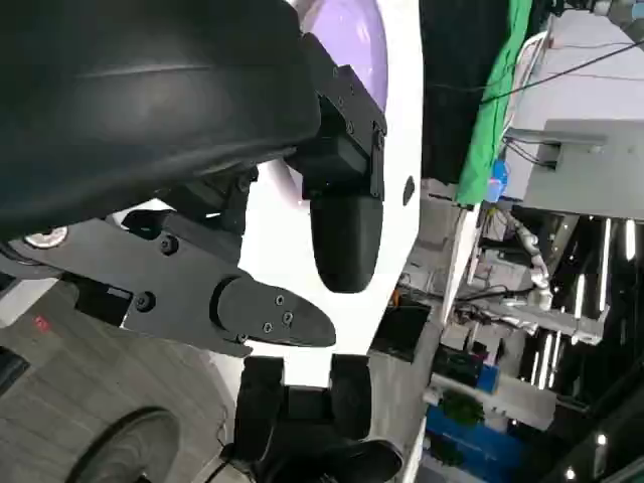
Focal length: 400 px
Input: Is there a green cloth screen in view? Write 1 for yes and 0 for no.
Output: 1
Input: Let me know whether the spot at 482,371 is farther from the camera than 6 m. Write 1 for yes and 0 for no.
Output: 0
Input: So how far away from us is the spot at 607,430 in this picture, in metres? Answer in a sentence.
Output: The distance from the camera to the spot at 607,430 is 3.47 m.
